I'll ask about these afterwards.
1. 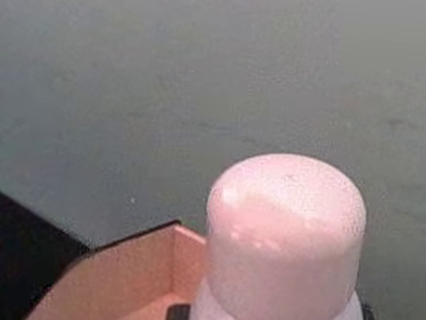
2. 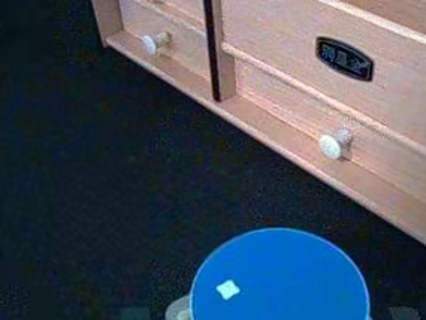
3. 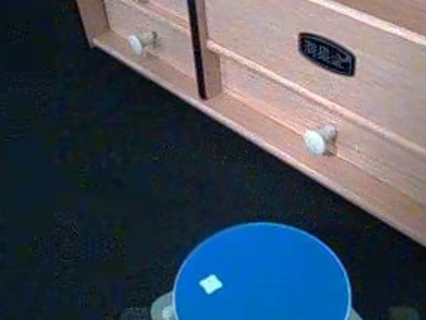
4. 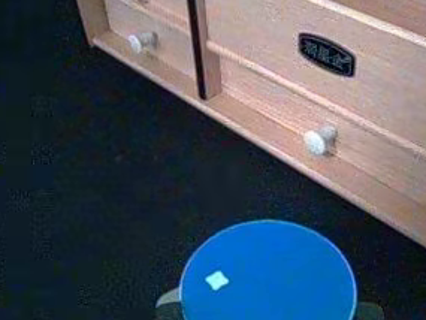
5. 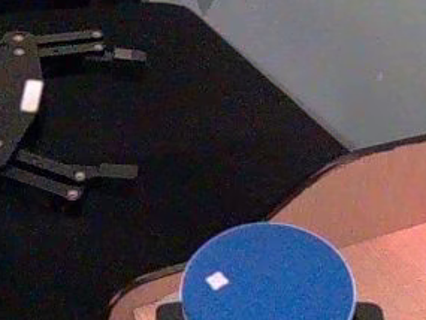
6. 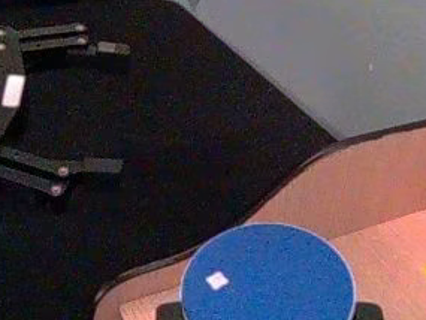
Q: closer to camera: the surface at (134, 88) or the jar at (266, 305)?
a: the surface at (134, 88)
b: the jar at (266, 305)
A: b
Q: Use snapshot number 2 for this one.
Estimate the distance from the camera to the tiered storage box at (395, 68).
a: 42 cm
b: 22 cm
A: b
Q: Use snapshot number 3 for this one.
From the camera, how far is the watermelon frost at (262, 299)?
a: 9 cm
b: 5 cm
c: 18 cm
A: c
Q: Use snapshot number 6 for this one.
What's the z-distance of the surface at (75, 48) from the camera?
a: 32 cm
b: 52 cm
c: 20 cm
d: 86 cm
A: a
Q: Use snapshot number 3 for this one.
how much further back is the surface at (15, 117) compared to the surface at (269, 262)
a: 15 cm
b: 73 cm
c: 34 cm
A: a
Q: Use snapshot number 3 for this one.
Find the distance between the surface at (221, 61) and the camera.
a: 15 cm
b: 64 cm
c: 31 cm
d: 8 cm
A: c
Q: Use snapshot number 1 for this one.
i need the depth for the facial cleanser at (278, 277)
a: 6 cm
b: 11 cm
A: b
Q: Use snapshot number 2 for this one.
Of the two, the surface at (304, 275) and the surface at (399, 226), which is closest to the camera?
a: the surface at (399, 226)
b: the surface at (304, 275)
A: b
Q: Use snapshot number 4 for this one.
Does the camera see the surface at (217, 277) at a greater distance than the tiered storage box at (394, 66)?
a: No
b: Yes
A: a
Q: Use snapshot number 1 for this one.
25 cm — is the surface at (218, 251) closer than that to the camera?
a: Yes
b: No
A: a
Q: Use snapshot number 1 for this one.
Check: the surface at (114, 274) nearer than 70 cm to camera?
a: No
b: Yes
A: b
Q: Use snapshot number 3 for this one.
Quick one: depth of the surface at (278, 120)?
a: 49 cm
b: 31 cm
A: b
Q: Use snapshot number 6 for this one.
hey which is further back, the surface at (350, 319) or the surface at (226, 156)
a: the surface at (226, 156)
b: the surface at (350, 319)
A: a
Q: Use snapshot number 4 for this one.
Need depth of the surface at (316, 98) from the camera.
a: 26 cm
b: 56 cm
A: a
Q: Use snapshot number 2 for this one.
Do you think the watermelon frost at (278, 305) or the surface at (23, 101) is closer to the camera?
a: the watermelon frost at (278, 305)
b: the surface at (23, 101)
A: a
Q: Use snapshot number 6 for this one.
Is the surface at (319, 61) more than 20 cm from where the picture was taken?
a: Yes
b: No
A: a
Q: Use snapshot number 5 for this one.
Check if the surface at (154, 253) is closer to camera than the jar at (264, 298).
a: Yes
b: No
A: b
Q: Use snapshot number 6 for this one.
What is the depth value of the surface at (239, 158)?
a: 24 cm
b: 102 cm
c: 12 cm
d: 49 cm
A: d
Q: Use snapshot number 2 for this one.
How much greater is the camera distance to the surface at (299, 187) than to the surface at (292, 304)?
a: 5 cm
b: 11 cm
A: b
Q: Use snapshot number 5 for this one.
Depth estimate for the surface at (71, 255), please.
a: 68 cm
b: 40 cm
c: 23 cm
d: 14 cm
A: b
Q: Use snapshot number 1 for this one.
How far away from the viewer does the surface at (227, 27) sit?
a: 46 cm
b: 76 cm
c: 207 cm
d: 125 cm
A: a
